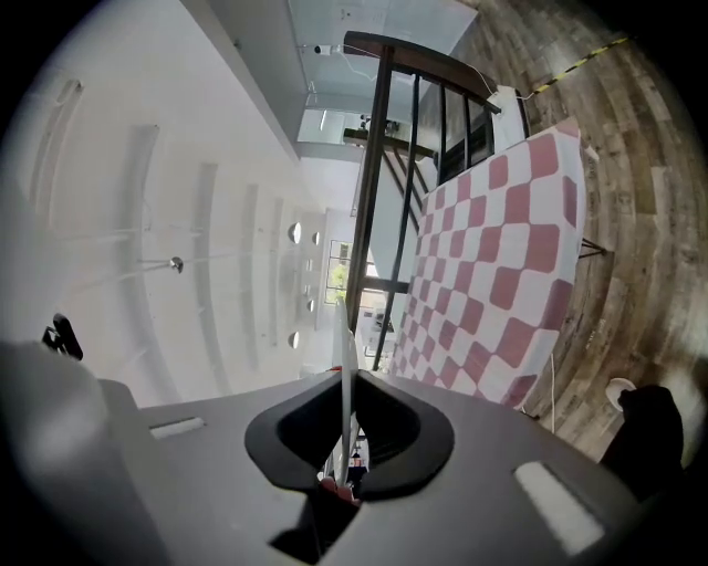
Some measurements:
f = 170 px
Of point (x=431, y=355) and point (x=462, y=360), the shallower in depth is point (x=462, y=360).
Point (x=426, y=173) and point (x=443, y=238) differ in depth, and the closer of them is point (x=443, y=238).
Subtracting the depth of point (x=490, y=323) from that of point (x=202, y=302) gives 2151 millimetres.
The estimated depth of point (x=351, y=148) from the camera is 2675 millimetres.
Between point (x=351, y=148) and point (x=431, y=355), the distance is 3586 millimetres.
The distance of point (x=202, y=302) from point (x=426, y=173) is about 4369 millimetres.
